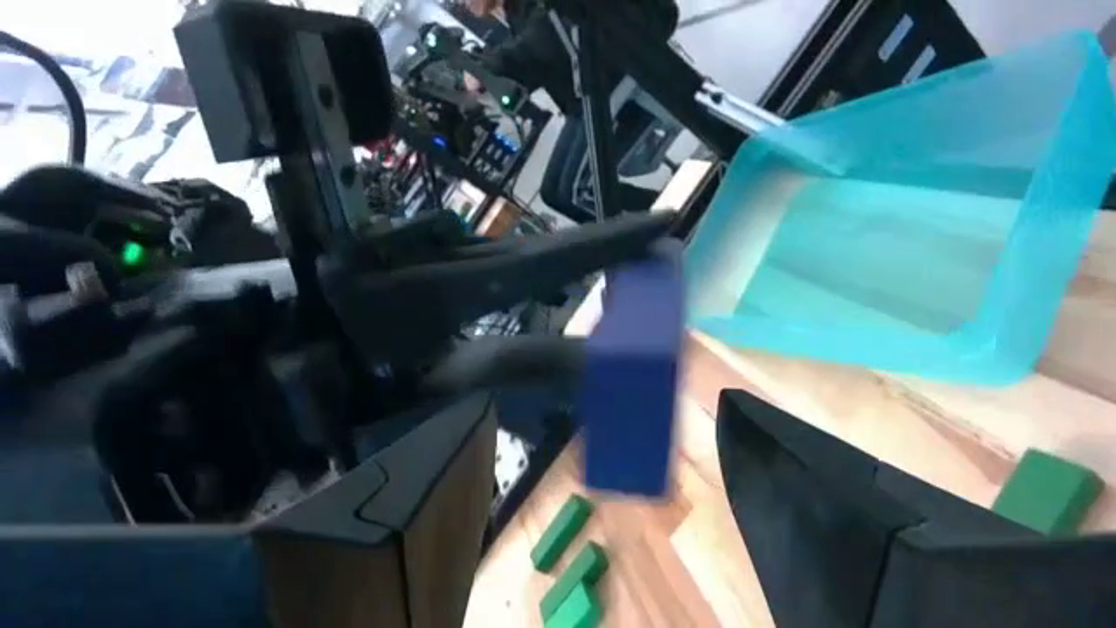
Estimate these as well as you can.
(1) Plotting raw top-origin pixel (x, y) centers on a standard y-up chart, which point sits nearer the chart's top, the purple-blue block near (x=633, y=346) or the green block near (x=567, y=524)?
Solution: the green block
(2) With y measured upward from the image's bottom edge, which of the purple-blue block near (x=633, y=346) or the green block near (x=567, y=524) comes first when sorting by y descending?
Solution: the purple-blue block
